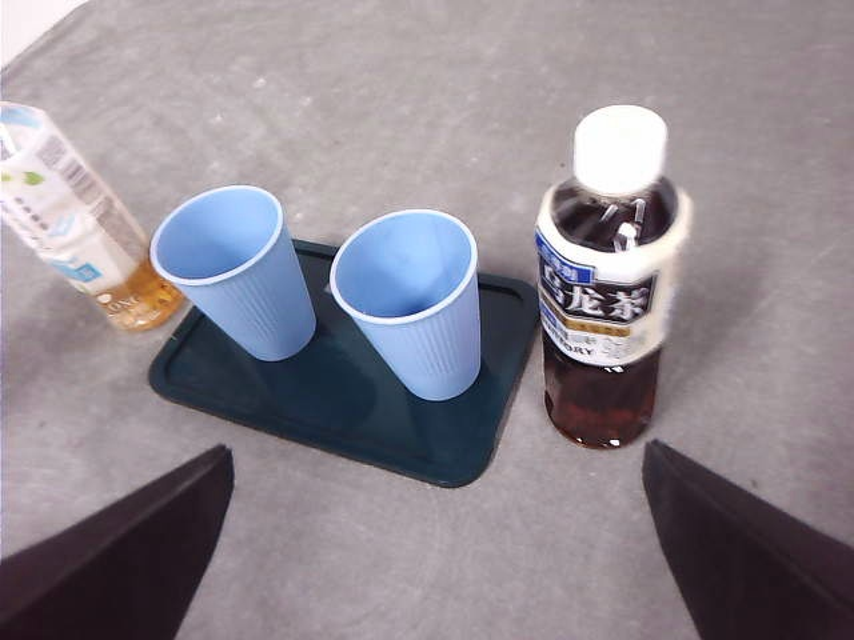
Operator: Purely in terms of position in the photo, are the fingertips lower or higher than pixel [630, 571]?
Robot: higher
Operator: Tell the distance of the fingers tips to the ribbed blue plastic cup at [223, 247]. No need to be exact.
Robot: 33 cm
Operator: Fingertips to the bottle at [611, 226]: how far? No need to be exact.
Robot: 14 cm
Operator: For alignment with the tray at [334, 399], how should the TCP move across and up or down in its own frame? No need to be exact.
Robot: left 7 cm; down 13 cm
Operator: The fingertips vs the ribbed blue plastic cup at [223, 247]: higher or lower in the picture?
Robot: lower
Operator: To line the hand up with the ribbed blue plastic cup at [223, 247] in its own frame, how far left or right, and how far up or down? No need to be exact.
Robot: left 15 cm; down 3 cm
